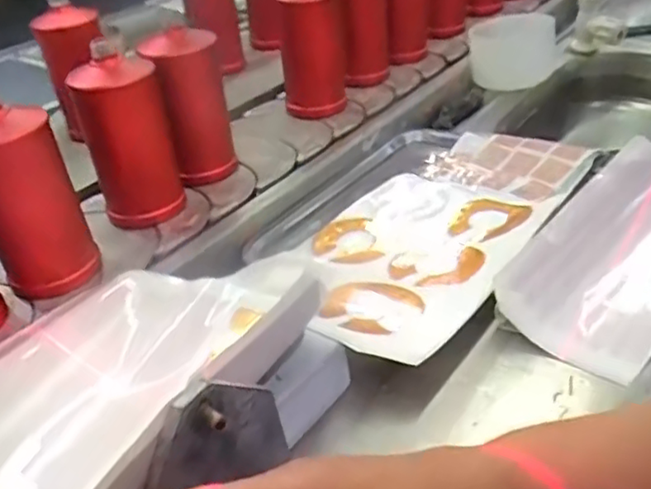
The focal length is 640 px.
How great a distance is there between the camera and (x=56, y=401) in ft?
1.528

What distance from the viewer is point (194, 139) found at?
74.8cm

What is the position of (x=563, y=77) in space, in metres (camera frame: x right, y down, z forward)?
(0.405, -0.285, 1.093)

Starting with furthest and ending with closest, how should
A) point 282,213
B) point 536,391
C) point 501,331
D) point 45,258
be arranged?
point 282,213 > point 45,258 > point 501,331 > point 536,391

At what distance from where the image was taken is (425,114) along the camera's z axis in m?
0.898

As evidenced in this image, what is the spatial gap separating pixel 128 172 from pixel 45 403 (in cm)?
29.2

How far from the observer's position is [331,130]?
0.860 meters

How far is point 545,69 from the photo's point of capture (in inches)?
41.55

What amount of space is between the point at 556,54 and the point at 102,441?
0.918 meters

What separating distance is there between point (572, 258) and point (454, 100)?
44.3cm

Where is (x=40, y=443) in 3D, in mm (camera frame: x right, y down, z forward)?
(-194, 135, 436)

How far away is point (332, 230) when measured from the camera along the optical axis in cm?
68.4

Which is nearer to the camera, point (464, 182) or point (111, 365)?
point (111, 365)

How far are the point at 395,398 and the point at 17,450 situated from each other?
269mm

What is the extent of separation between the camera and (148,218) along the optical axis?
0.701 metres

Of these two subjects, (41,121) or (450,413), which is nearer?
(450,413)

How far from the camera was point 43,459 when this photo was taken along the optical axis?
16.70 inches

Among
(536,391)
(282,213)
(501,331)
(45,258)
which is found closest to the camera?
(536,391)

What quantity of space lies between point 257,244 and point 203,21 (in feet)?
1.999

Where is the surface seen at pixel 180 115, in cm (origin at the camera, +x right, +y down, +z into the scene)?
(-16.2, -14.5, 72.0)

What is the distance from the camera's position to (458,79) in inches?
38.46

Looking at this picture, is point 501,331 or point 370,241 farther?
point 370,241

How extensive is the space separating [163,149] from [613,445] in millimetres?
568
